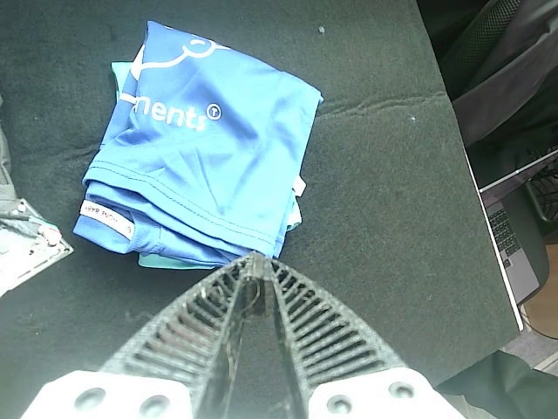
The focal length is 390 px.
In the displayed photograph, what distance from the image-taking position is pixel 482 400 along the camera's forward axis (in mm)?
930

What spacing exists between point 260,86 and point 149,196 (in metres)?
0.137

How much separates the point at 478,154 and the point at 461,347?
0.494 metres

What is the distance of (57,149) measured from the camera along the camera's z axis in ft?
1.043

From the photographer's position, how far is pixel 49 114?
32.1 centimetres

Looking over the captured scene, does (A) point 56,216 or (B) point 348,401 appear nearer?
(B) point 348,401

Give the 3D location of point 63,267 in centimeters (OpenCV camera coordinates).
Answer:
(-16.2, 4.8, 30.2)

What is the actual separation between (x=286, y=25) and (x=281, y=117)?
14.2cm

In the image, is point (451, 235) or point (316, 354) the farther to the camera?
point (451, 235)

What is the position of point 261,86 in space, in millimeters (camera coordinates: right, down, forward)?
(-12, -103, 346)

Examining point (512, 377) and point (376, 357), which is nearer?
point (376, 357)

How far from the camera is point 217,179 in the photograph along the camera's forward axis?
1.052ft

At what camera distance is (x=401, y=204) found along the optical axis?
0.445 m

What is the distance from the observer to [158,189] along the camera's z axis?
0.959 ft

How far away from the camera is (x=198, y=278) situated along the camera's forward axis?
339 millimetres

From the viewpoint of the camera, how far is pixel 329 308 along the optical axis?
0.104m

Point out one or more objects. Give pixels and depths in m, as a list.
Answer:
- folded blue shirt (210, 147): 0.324 m
- laptop (511, 236): 0.928 m

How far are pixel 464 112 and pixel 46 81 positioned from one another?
57.6 centimetres
